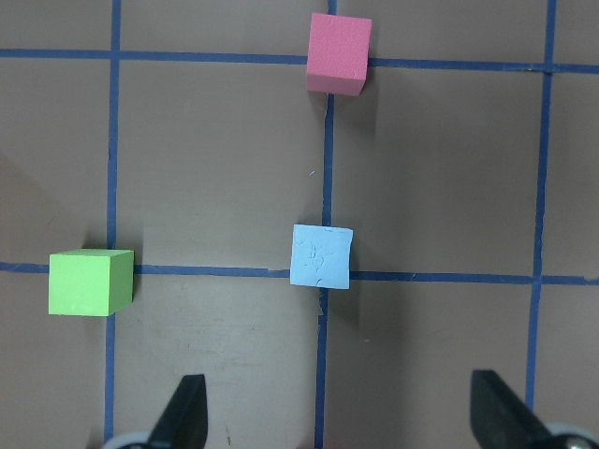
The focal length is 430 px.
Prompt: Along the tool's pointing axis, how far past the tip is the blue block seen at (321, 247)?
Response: Approximately 27.0 centimeters.

